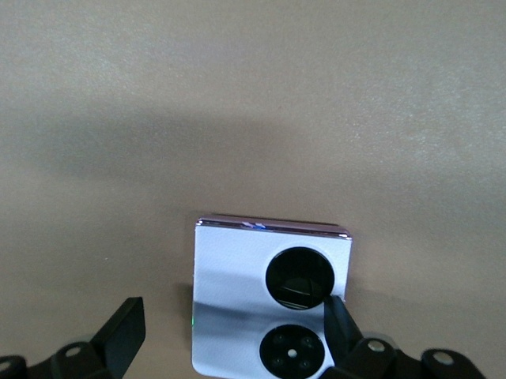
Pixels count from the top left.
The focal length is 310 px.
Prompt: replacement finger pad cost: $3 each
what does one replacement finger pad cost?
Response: One replacement finger pad costs $3.

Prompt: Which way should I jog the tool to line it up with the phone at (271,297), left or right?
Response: Right.

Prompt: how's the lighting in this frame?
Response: Dim and uneven, soft shadows

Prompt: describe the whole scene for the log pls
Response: A compact silvery device, which looks like a folded flip phone, sits on a plain beige surface with its two large round lenses facing the camera. Two dark gripper fingers come in from the bottom corners, and the right one overlaps the device. The rest of the surface is empty.

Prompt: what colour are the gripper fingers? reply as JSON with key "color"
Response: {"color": "black"}

